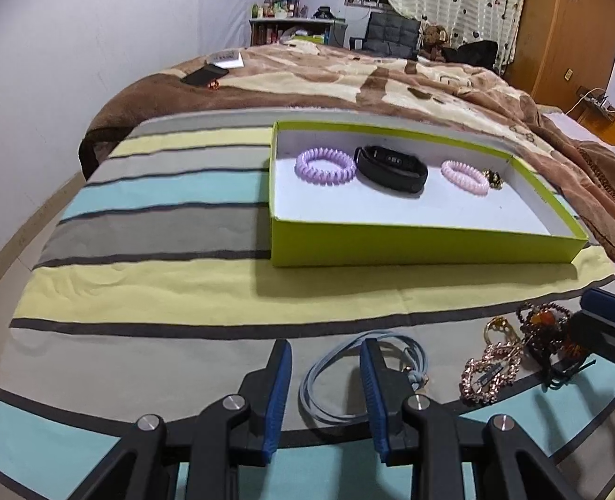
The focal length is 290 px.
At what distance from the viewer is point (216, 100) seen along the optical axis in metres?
0.56

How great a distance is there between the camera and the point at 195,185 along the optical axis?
0.719ft

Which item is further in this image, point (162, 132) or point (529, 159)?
point (529, 159)

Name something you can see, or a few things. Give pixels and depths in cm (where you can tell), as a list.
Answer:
- rose-gold chain [487,373]
- purple coil tie [324,167]
- black phone [204,77]: 67.1 cm
- red tassel [544,325]: 11.8 cm
- brown patterned blanket [422,86]
- light blue cord bracelet [324,388]

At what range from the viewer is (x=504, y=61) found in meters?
1.61

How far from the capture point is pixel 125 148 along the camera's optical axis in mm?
274

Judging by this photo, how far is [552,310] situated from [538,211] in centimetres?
17.6

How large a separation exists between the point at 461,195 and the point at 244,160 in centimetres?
20.2

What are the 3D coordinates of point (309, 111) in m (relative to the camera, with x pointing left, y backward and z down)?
(0.000, -0.353, -0.183)

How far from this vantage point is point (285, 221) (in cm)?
13.9

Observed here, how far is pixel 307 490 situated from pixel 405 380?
0.06 metres

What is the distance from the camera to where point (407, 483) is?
0.08 meters

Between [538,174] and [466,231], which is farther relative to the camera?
[538,174]

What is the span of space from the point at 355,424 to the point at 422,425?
5.2 cm

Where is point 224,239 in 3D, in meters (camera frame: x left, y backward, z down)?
(0.052, -0.177, -0.007)

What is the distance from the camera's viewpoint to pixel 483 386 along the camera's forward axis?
0.11 metres

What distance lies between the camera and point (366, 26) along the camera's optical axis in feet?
6.38

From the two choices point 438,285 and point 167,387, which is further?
point 438,285
